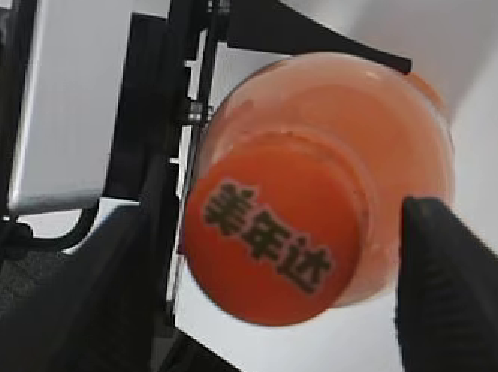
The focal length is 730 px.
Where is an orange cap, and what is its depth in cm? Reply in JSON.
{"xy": [275, 217], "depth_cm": 11.3}
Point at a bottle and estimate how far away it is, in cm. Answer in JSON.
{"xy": [316, 150], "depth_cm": 11.7}
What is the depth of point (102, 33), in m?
0.180
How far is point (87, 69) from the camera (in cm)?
17.9
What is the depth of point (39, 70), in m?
0.174
